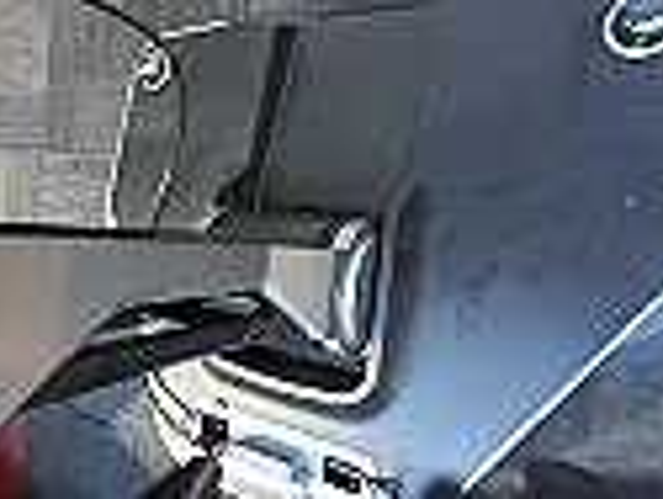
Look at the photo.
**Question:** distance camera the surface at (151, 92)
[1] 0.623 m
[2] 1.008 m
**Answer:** [1]

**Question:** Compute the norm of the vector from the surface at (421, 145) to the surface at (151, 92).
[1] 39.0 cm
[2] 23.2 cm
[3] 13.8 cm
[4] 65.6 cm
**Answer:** [1]

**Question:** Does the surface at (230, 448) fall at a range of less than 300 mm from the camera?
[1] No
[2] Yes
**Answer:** [1]

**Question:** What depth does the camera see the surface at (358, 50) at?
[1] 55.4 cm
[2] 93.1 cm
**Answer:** [1]

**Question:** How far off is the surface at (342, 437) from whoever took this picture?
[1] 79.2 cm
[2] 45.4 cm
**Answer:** [2]

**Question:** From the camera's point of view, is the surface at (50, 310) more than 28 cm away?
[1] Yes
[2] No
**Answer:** [2]

